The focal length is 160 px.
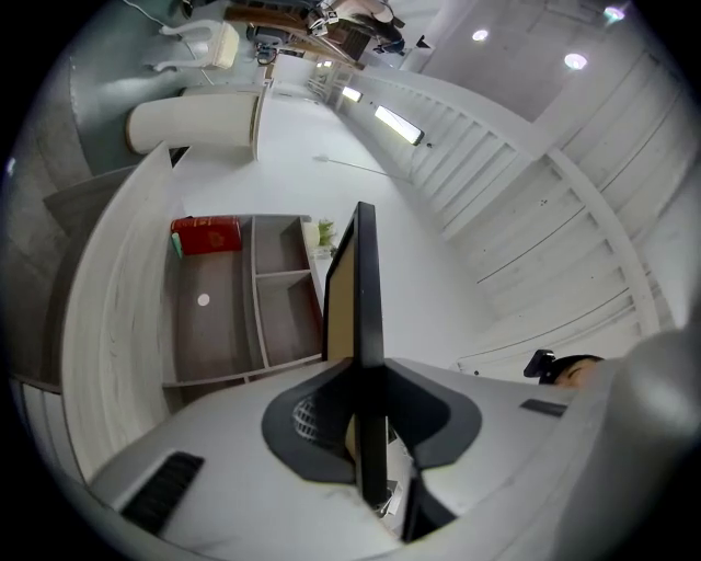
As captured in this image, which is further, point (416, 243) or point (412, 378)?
point (416, 243)

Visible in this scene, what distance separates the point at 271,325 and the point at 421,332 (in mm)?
780

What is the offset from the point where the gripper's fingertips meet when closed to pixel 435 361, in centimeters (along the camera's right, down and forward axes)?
(43.6, 42.0, 73.0)

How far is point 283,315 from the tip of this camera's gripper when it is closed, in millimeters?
612

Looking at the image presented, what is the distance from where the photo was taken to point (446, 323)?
3.360ft

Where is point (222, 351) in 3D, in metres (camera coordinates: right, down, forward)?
(-0.482, 0.259, 0.464)

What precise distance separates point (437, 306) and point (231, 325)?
1164 millimetres

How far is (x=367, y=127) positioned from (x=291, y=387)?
3.86 m

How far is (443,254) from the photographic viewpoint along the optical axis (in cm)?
146.2

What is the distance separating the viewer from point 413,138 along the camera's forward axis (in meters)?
1.48

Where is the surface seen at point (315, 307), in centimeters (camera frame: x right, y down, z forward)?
(-16.4, 11.1, 62.5)

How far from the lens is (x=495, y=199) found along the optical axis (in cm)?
110.4

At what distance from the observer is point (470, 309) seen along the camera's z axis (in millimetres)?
1241

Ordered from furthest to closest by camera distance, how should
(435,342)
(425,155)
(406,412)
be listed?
(425,155) > (435,342) > (406,412)

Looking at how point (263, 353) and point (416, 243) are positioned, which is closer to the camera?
point (263, 353)

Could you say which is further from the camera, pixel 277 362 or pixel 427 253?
pixel 427 253

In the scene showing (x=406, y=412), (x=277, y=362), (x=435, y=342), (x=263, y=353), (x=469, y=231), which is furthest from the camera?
(x=469, y=231)

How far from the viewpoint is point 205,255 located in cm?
57.6

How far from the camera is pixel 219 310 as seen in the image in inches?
20.47

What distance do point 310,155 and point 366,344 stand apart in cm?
187.0

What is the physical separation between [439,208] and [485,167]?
27.36 inches

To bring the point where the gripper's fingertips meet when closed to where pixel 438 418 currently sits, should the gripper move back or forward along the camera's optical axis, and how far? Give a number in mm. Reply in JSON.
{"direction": "back", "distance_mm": 58}

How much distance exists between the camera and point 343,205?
1.17 meters

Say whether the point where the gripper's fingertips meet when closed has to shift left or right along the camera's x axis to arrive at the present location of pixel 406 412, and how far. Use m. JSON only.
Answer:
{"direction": "right", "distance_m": 0.018}

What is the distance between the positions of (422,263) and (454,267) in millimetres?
463

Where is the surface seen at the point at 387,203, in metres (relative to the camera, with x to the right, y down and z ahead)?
(0.277, -0.722, 1.477)

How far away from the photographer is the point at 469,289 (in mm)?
1387
